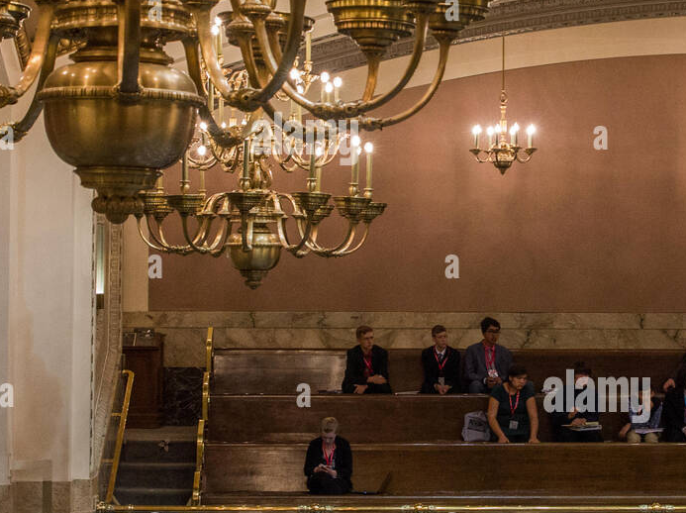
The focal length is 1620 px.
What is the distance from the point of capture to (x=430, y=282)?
1434 centimetres

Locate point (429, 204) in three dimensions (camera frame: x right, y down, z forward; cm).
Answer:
(76, -46, 1436)

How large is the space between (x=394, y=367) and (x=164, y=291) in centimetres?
221

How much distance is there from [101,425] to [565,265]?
18.6ft

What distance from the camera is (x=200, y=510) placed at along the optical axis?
894 centimetres

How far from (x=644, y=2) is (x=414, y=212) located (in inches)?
156

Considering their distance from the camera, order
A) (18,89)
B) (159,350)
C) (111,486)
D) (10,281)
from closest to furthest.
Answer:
(18,89)
(10,281)
(111,486)
(159,350)

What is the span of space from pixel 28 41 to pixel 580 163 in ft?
24.2

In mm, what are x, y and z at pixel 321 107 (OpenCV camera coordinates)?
(-40, -277, 3010)

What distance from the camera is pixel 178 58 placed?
8398 millimetres

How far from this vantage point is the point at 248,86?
3962mm

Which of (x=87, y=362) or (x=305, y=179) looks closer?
(x=87, y=362)

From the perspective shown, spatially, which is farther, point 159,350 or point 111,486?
point 159,350

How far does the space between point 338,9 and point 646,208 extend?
458 inches

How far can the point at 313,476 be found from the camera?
9809 millimetres

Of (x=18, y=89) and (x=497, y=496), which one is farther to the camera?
(x=497, y=496)

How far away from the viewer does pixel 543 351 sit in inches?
525

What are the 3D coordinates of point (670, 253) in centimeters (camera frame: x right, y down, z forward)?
(290, -3, 1444)

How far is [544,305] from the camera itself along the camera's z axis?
14391 millimetres

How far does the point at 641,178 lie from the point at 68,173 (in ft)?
24.0

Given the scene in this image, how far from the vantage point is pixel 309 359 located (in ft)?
42.6

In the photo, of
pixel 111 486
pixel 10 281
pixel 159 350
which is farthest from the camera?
pixel 159 350

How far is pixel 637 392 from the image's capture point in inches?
500
